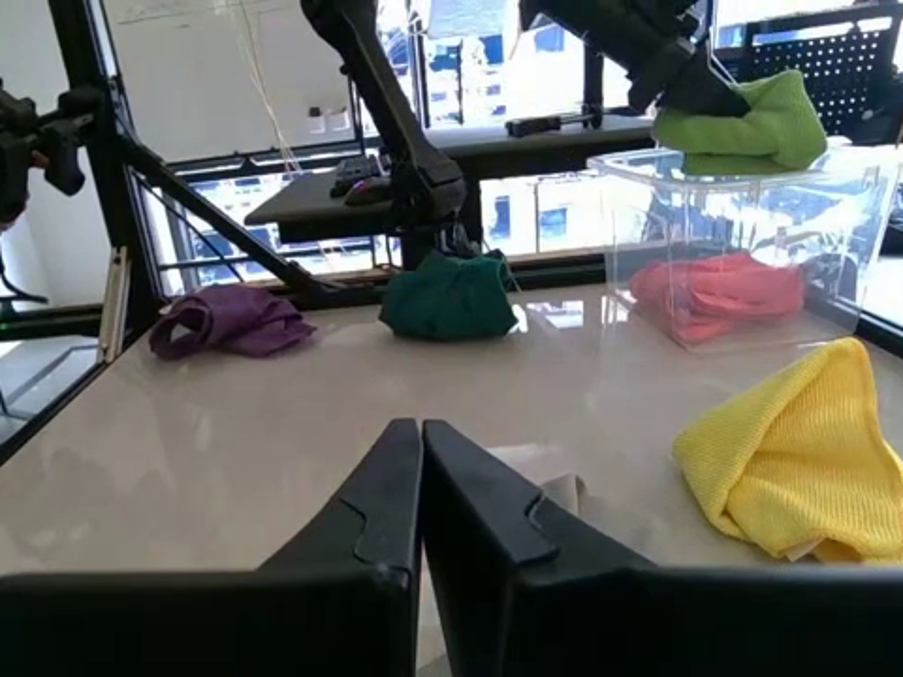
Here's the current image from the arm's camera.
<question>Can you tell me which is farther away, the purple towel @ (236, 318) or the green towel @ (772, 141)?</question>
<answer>the purple towel</answer>
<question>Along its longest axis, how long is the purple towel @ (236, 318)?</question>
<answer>approx. 15.3 centimetres</answer>
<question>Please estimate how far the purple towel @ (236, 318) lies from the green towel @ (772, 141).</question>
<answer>approx. 50.9 centimetres</answer>
